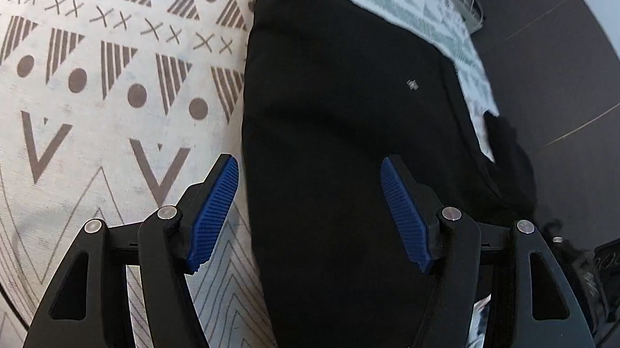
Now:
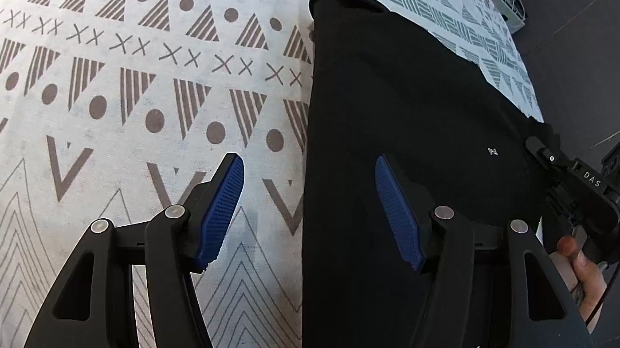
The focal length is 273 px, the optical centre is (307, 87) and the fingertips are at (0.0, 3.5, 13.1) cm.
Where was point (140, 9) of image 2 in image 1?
out of view
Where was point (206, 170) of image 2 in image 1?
[190, 146]
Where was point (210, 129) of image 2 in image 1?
[193, 105]
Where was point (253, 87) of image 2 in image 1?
[233, 65]
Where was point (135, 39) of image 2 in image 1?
[116, 12]
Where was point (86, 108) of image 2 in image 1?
[65, 81]
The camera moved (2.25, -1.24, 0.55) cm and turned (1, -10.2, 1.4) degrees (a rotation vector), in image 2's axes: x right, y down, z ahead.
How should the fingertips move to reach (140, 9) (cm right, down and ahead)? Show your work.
In image 1: out of view, so can't triangulate
Depth by eye: about 20.6 cm
Right of the camera: about -15.0 cm
Down from the camera: about -7.1 cm
Offset = (right, down, depth) - fingertips = (-15.0, -7.1, 20.6) - (0.0, 3.5, 13.1) = (-15.0, -10.6, 7.5) cm
Would closing now pinch that exact spot? no
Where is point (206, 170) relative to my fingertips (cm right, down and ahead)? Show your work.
In image 1: (190, 146)
Lens distortion: small
With the camera's turn undone = (190, 146) rotated by (-1, 10.2, -1.4) degrees = (245, 150)
Parallax in x = 245 - 206 = 39 px
Pixels from centre = 245 - 307 = -62 px
Depth = (focal length * move right - pixels from centre * move ahead) / parallax = (273 * 2.25 - (-62) * 0.55) / 39 = (614.25 - (-34.1)) / 39 = 648.35 / 39 = 16.6 cm
Right of the camera: about -6.7 cm
Down from the camera: about 5.5 cm
Offset = (right, down, depth) - fingertips = (-6.7, 5.5, 16.6) - (0.0, 3.5, 13.1) = (-6.7, 2.0, 3.5) cm
Would closing now pinch that exact spot? no
